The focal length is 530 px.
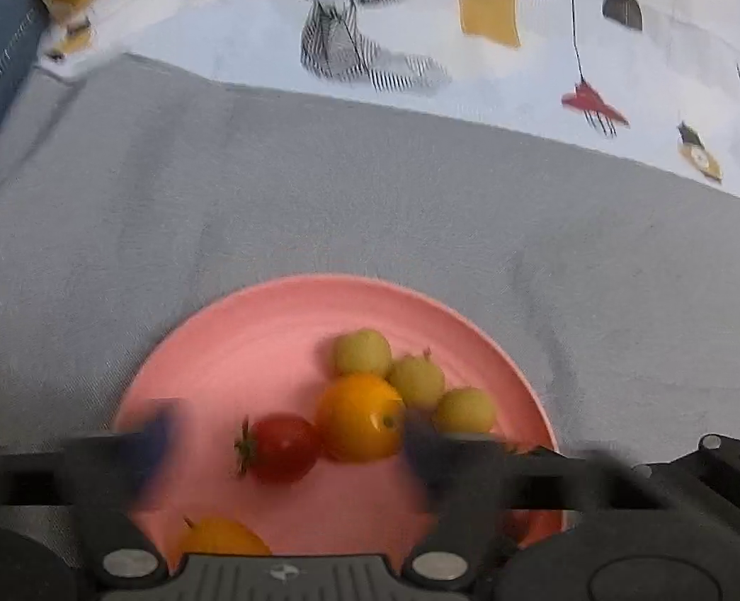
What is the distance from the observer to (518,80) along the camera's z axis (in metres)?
0.43

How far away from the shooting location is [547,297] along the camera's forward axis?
0.32 m

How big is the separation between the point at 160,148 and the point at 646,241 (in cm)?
35.5

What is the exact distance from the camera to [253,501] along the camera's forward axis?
206mm

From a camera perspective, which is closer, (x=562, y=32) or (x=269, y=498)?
(x=269, y=498)

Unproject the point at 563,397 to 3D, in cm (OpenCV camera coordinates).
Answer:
(11.0, 5.4, 27.9)

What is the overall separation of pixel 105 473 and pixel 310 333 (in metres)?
0.17

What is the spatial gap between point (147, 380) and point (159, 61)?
256 mm

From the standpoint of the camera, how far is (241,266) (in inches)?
10.73

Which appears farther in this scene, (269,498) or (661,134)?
(661,134)

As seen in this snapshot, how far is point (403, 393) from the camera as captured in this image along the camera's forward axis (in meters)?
0.24

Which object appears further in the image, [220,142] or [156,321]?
[220,142]

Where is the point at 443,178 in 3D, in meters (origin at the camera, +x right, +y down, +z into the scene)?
(0.051, -0.082, 0.347)

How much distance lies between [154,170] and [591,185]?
319mm

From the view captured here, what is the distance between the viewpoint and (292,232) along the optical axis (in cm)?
29.3

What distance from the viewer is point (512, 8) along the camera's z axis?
17.96 inches

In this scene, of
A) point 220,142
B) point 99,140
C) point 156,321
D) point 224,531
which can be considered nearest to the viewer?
point 224,531

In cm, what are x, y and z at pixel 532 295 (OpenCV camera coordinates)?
(10.1, -0.3, 31.4)

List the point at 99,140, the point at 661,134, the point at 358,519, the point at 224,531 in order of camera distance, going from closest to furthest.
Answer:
the point at 224,531 → the point at 358,519 → the point at 99,140 → the point at 661,134

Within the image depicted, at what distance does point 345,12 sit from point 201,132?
0.628 ft

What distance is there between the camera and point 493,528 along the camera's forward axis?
73mm

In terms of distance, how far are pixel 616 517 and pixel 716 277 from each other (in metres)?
0.40

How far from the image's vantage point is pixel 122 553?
0.194 ft
